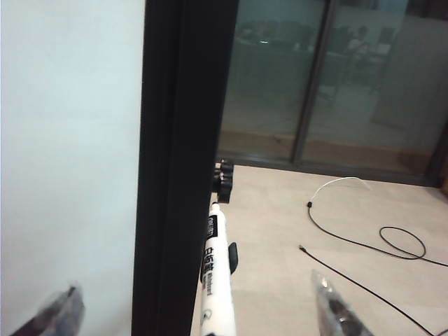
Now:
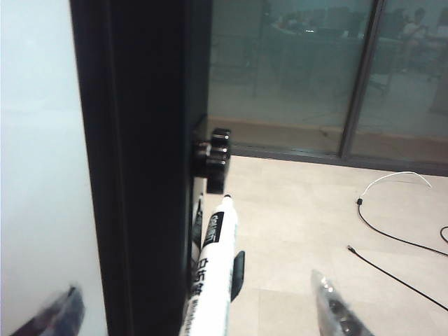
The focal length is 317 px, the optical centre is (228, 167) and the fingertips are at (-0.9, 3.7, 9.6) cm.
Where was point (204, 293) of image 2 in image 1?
[214, 269]
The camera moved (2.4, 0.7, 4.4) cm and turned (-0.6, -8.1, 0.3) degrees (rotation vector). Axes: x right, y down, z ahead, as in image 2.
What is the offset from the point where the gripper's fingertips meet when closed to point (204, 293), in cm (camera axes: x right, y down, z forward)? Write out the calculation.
In image 1: (214, 269)
Lens distortion: small
Without the rotation = (214, 269) rotated by (0.6, 8.1, -0.3) degrees = (259, 266)
Shift in x = 259 − 204 = 55 px
Pixels from centre = 259 − 228 = 31 px
Depth = (focal length × move right − pixels from centre × move ahead) ÷ shift = (317 × 2.4 − 31 × 4.4) ÷ 55 = (760.8 − 136.4) ÷ 55 = 624.4 ÷ 55 = 11.4 cm
Right of the camera = (x − centre x) × depth ÷ focal length = (204 − 228) × 11.4 ÷ 317 = -0.9 cm
Down from the camera = (y − centre y) × depth ÷ focal length = (293 − 167) × 11.4 ÷ 317 = 4.5 cm
Offset = (right, down, depth) − fingertips = (-0.9, 4.5, 11.4) − (-0.9, 3.7, 9.6) = (0.0, 0.8, 1.8) cm
Between the fingers? maybe
